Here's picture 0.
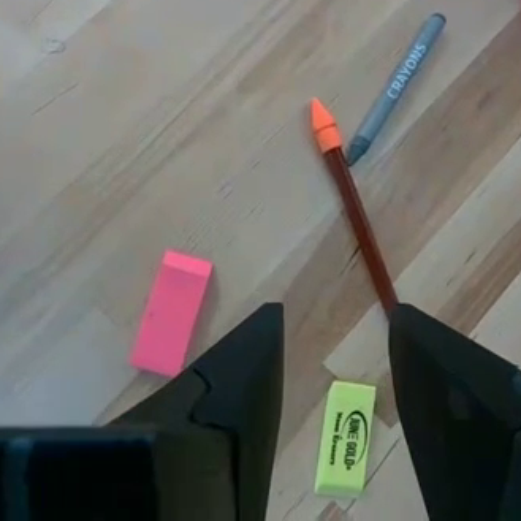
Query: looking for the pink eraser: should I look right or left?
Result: left
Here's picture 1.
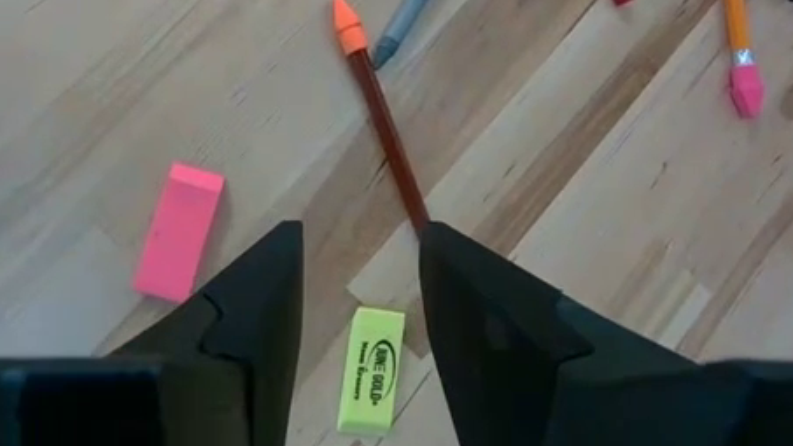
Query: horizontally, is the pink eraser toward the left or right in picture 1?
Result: left
